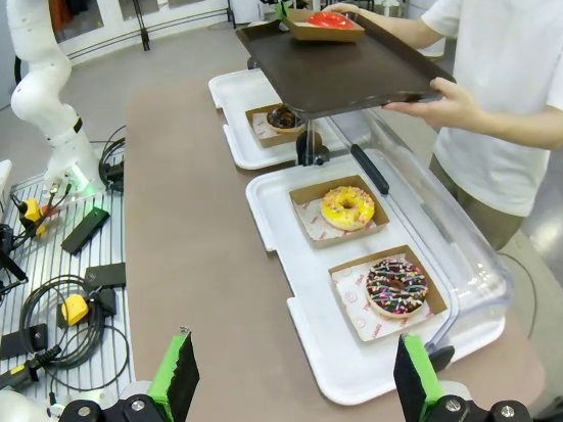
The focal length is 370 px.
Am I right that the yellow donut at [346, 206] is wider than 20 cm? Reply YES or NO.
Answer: NO
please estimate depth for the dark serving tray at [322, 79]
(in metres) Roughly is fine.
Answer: Approximately 0.57 m.
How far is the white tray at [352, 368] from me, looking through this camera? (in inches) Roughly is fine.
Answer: The camera is 19 in from the white tray at [352, 368].
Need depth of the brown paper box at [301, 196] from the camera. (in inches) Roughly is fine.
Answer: I'd say 27 in.
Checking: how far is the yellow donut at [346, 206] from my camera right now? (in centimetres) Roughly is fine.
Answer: Looks like 65 cm.
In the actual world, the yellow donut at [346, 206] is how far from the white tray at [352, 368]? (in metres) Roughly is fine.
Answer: 0.29 m or so.
